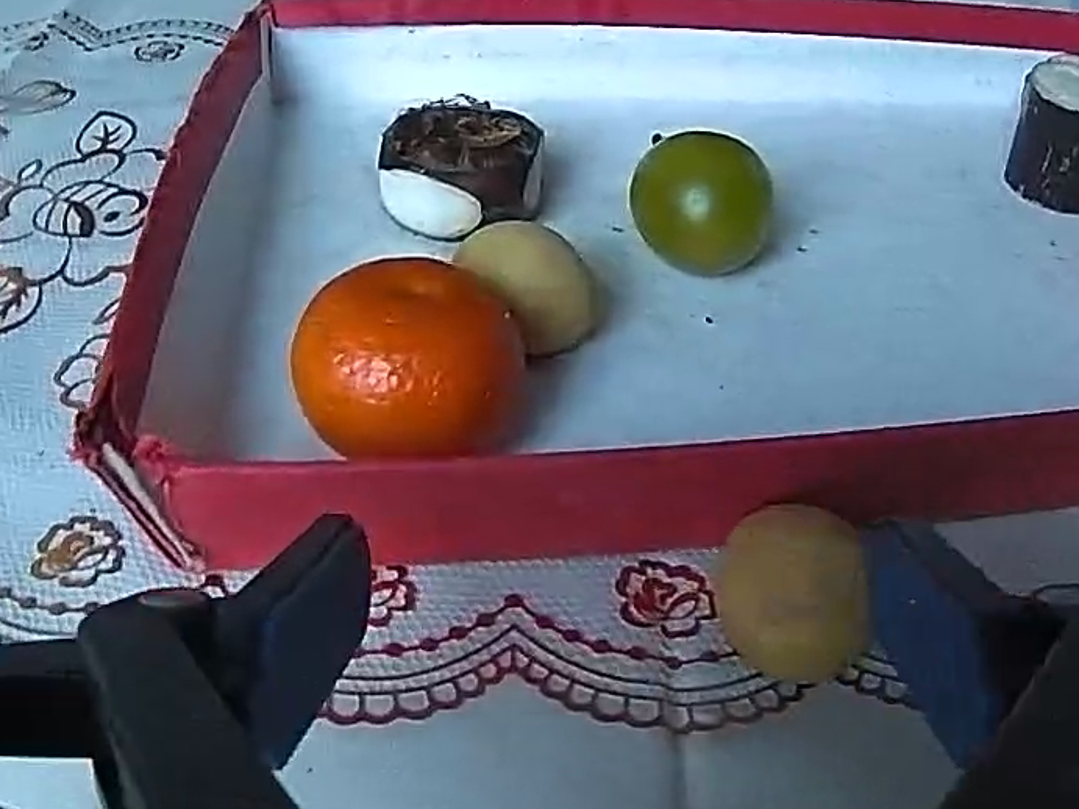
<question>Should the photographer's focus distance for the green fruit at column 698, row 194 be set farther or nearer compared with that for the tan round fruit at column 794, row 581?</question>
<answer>farther</answer>
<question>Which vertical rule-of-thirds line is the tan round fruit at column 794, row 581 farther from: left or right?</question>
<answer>left</answer>
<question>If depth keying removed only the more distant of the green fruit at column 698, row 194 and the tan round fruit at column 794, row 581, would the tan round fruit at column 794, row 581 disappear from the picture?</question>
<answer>no</answer>
